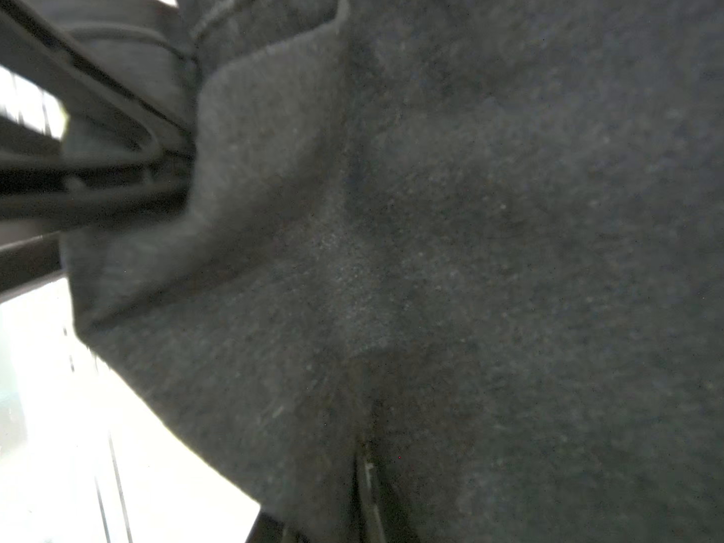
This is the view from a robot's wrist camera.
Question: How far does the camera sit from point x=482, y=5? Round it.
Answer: 7 centimeters

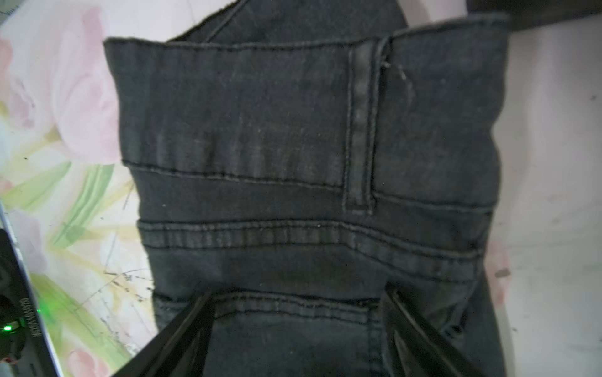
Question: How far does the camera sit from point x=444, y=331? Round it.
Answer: 9 centimeters

